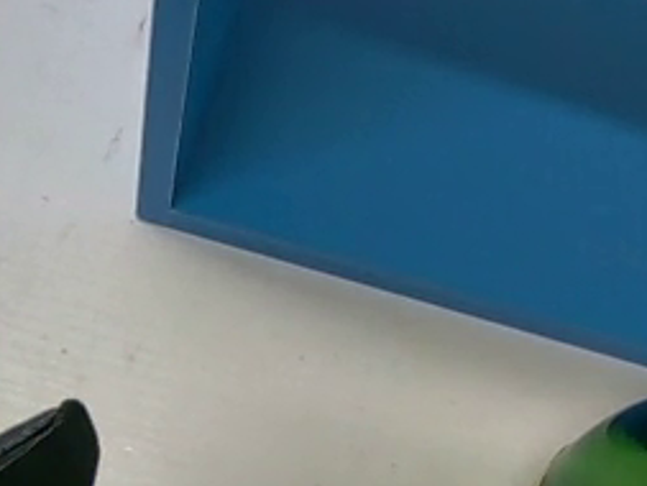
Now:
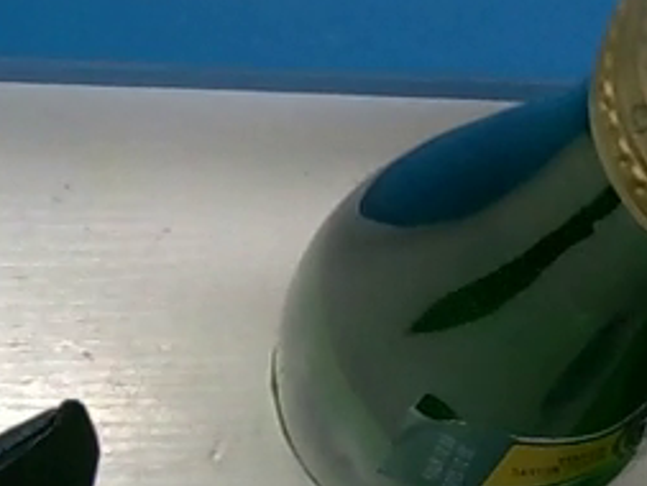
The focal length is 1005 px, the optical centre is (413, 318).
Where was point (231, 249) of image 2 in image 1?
[489, 429]
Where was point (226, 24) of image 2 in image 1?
[513, 291]
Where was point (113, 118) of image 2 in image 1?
[431, 330]
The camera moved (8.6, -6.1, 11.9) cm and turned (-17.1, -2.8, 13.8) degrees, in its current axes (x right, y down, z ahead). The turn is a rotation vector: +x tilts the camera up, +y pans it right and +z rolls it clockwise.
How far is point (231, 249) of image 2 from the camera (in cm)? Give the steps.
Same point in image 1: (489, 429)
Lens distortion: small
With the camera's turn undone = (489, 429) rotated by (17.1, 2.8, -13.8) degrees = (528, 101)
Parallax in x = 528 - 231 = 297 px
Pixels from centre = 528 - 413 = 115 px
Depth = (focal length * move right - pixels from centre * move ahead) / parallax = (1005 * 8.6 - 115 * 11.9) / 297 = (8643 - 1368.5) / 297 = 7274.5 / 297 = 24.5 cm
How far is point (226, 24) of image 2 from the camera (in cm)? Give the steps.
Same point in image 1: (513, 291)
Lens distortion: small
With the camera's turn undone = (513, 291) rotated by (17.1, 2.8, -13.8) degrees = (522, -51)
Parallax in x = 522 - 226 = 296 px
Pixels from centre = 522 - 413 = 109 px
Depth = (focal length * move right - pixels from centre * move ahead) / parallax = (1005 * 8.6 - 109 * 11.9) / 296 = (8643 - 1297.1) / 296 = 7345.9 / 296 = 24.8 cm
